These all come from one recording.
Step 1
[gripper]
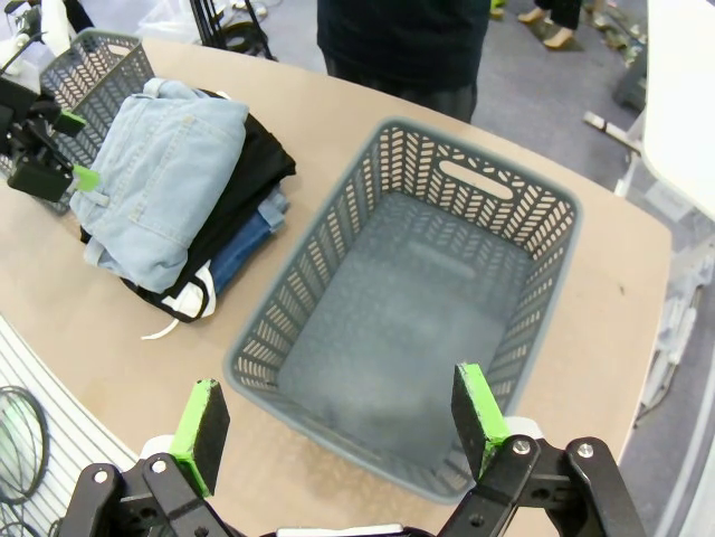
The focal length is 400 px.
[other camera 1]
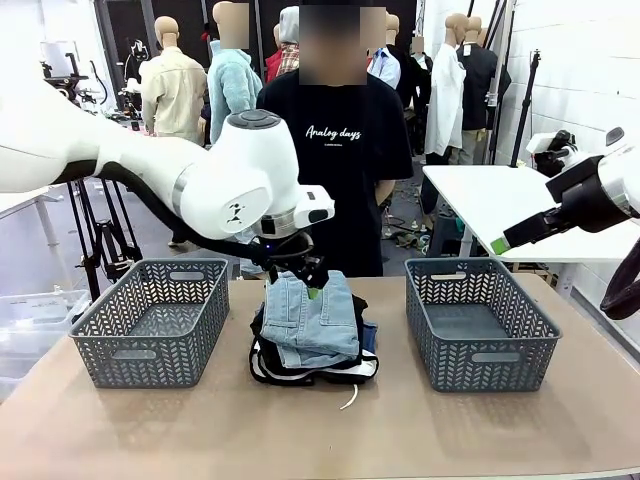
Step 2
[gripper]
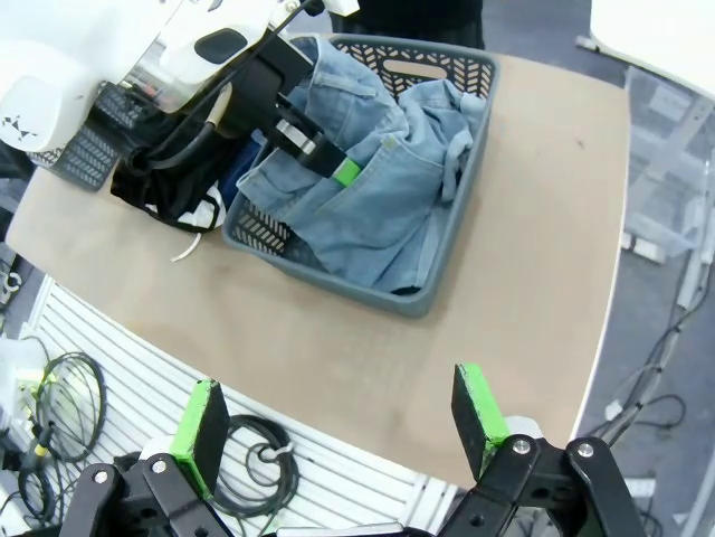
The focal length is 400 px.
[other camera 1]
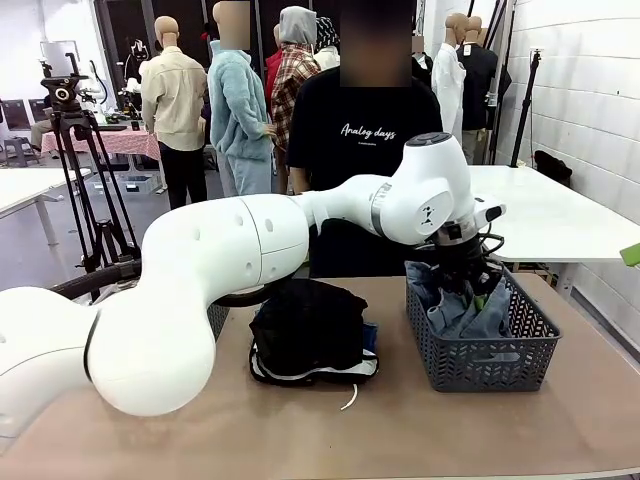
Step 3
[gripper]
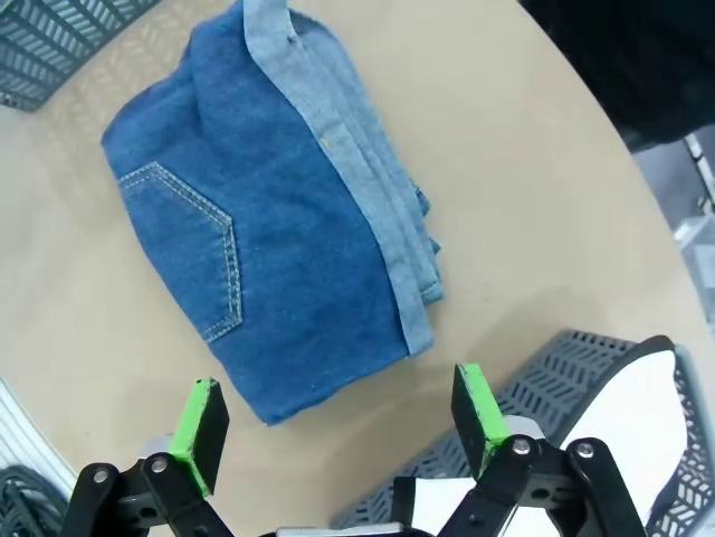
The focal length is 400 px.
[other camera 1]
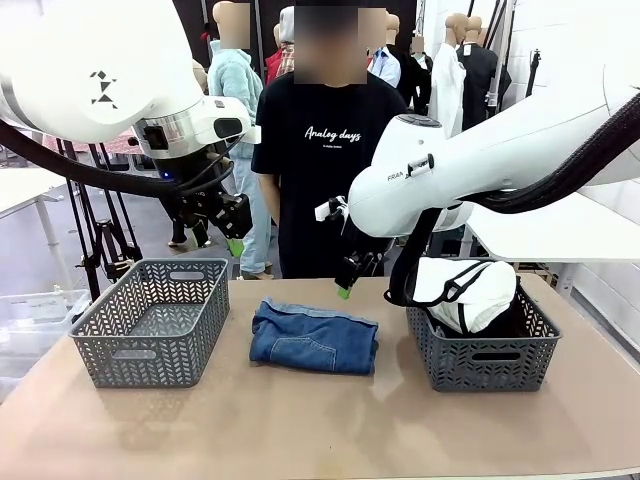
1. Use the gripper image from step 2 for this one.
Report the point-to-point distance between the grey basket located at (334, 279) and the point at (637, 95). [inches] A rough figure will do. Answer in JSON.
{"result_in": 70}
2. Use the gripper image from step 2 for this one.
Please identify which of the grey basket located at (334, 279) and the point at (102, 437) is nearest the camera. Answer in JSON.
{"result": "grey basket located at (334, 279)"}
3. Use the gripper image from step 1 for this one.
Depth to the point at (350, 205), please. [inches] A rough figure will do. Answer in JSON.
{"result_in": 16}
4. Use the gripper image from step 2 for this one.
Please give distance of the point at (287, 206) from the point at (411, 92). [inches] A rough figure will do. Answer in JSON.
{"result_in": 8}
